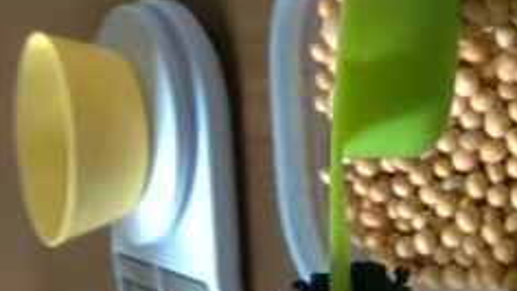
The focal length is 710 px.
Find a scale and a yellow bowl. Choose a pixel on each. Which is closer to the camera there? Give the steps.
Scale: at (174, 239), depth: about 40.5 cm
Yellow bowl: at (82, 114), depth: about 35.5 cm
Comparison: 35.5 < 40.5
Closer to the camera: yellow bowl
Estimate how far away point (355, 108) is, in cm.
13.0
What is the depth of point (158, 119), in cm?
37.9
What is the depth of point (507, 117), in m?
0.179
